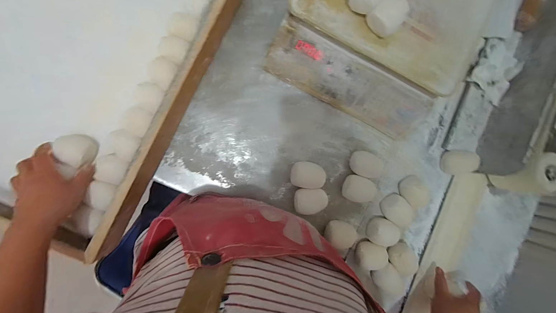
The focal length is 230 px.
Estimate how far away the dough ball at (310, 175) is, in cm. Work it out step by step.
Edges: (290, 175), (326, 175)
True size ≈ 7.5 cm
Apparent size = 326 − 290 = 36 px
Depth = focal length × true size ÷ apparent size = 230 × 7.5 ÷ 36 = 47.9 cm
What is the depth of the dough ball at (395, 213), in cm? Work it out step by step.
Edges: (382, 199), (412, 221)
True size ≈ 7.9 cm
Apparent size = √((412 − 382)² + (221 − 199)²) = 37 px
Depth = focal length × true size ÷ apparent size = 230 × 7.9 ÷ 37 = 49.1 cm
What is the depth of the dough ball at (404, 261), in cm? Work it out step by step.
Edges: (392, 246), (414, 274)
True size ≈ 7.7 cm
Apparent size = √((414 − 392)² + (274 − 246)²) = 36 px
Depth = focal length × true size ÷ apparent size = 230 × 7.7 ÷ 36 = 49.2 cm
